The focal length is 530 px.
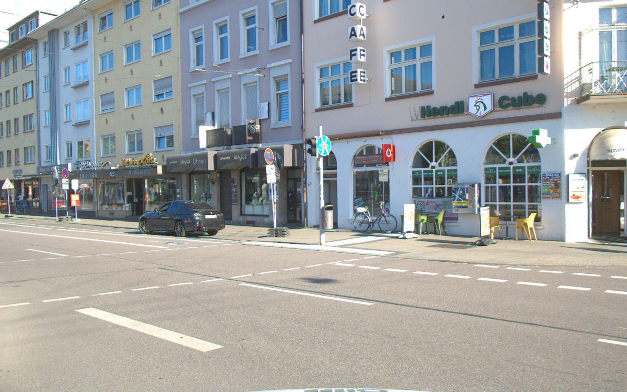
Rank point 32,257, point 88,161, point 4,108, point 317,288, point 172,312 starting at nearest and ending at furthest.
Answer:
point 172,312, point 317,288, point 32,257, point 88,161, point 4,108

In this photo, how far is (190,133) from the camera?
30.5 m

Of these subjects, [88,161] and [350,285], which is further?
[88,161]

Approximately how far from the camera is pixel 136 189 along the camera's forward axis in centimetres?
3588

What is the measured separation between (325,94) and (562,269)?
1571 centimetres

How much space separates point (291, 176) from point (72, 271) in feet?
52.4

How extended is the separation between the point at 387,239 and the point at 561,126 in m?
6.49

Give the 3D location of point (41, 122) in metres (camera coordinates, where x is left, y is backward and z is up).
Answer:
(23.54, -44.85, 5.72)

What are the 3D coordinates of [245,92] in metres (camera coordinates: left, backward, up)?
(3.79, -27.32, 4.93)

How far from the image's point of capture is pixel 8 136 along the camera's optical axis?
166 ft

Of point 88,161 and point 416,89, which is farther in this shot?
point 88,161

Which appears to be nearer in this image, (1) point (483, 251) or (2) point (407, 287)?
(2) point (407, 287)

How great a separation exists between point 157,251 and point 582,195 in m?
12.9

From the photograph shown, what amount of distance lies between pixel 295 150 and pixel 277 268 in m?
13.3

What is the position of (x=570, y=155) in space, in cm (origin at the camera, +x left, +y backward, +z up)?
(-786, -1649, 111)

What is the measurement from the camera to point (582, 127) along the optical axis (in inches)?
646

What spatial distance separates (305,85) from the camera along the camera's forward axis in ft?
79.5

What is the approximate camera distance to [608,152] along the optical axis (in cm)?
1581

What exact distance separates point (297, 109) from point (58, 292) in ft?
57.3

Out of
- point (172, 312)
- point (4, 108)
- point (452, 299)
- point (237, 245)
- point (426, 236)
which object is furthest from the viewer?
point (4, 108)

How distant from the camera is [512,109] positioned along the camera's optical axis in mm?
17803

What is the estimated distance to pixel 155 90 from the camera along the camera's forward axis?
33.0m

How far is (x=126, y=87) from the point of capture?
35.3m
